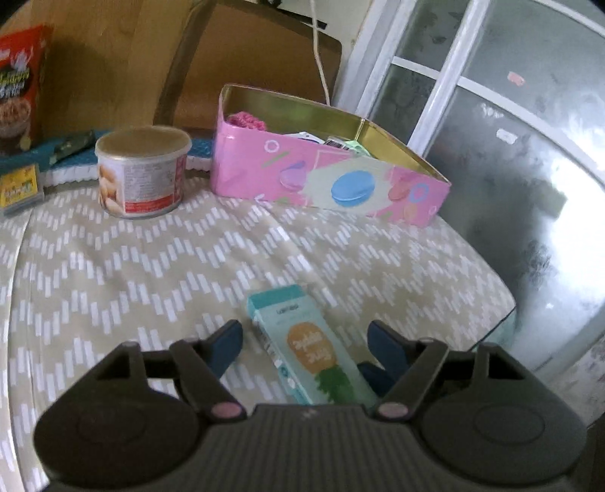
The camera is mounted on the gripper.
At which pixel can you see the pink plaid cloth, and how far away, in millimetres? pink plaid cloth not found
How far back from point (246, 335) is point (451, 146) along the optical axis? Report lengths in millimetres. around 314 millimetres
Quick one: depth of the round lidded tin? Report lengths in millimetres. around 171 millimetres
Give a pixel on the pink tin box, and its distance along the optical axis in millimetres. (324, 170), 267 millimetres
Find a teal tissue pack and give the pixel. (310, 347)
